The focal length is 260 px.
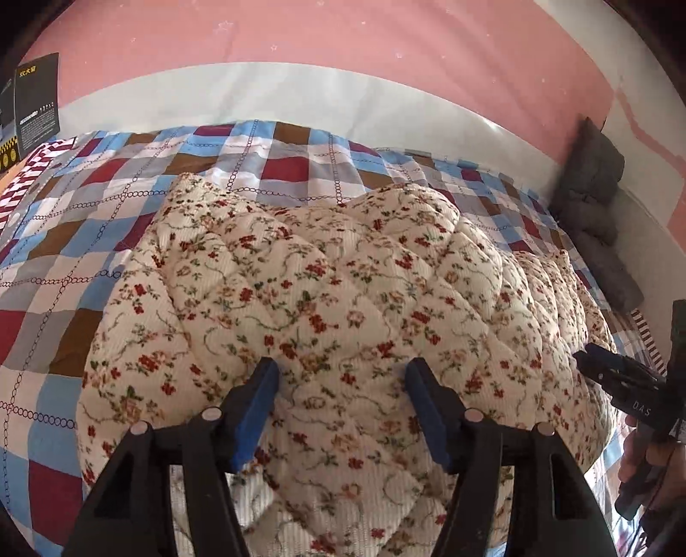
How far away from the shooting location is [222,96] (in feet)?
1.290

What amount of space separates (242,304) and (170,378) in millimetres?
49

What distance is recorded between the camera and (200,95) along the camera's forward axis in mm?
376

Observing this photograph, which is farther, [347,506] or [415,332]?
[415,332]

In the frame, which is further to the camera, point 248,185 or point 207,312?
point 248,185

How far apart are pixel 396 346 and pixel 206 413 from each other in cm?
8.3

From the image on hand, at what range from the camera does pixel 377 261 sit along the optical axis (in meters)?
0.137

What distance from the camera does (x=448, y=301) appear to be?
5.12 inches

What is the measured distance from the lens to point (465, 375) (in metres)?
0.112

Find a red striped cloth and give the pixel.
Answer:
(30,179)

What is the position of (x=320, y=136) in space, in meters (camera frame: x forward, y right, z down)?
(0.465, -0.039, -0.321)

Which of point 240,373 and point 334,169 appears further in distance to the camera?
point 334,169

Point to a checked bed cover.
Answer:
[64,240]

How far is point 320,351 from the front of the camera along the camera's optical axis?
113mm

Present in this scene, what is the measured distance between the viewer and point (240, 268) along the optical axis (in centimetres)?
13.2

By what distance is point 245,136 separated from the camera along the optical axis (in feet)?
1.327

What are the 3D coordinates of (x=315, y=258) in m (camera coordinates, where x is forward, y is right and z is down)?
(0.136, -0.013, -0.019)

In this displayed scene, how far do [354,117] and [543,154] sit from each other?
2.026 ft

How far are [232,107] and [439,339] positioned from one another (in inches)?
22.78
